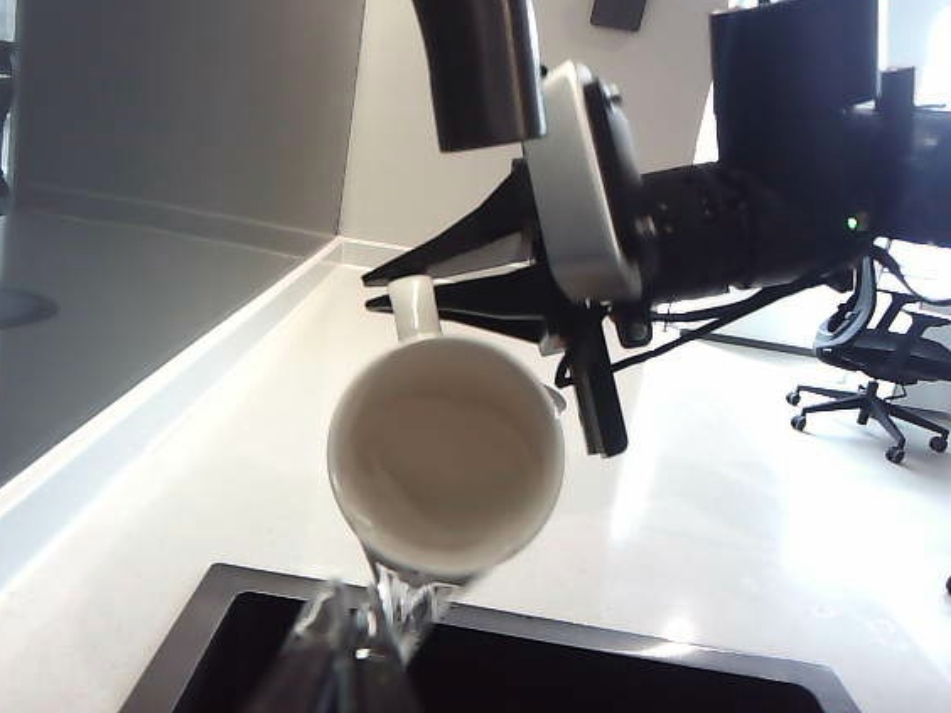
Tell me the sideways distance I'd have to cover to line up with the mug. A rough figure will do. Use a full sentence.
=> To line the gripper up with the mug, it needs to move 16 millimeters to the right.
How deep is the mug relative to the fingertips, in the gripper's pointing direction? A rough figure will do. Use a full sentence.
=> The fingertips would draw level with the mug after a forward move of 166 millimeters.
